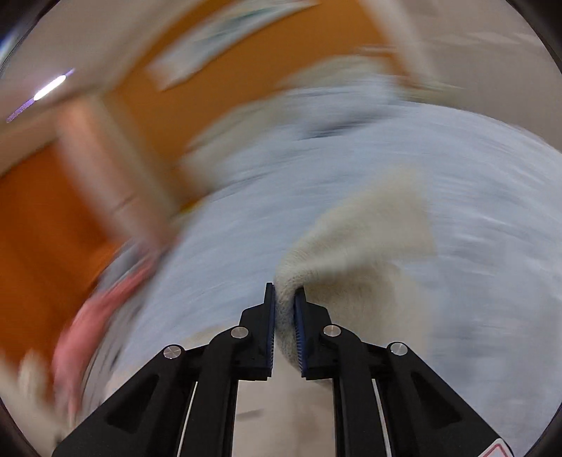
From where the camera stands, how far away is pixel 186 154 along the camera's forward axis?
1533 millimetres

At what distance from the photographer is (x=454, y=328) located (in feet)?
0.612

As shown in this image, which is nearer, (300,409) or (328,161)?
(300,409)

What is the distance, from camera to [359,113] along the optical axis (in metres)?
1.025

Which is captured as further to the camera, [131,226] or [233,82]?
[131,226]

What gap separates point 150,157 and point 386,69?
1.964 m

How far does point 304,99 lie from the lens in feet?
3.567

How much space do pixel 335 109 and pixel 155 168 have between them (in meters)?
1.514

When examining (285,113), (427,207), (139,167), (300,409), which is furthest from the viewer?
(139,167)

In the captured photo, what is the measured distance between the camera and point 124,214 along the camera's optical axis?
147.4cm

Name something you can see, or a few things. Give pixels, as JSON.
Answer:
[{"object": "cream sweater", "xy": [358, 246]}, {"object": "blue bedspread", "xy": [474, 211]}]

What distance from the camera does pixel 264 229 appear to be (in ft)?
2.107

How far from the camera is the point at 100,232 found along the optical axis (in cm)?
153.2

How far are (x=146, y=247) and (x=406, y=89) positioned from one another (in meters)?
2.389

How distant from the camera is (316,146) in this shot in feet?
3.215

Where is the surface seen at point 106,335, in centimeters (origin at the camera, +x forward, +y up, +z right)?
(100.8, -67.7, -119.8)

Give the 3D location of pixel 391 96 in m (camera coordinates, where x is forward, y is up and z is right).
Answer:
(0.955, 0.816, 0.639)

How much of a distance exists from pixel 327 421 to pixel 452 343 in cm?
17.7
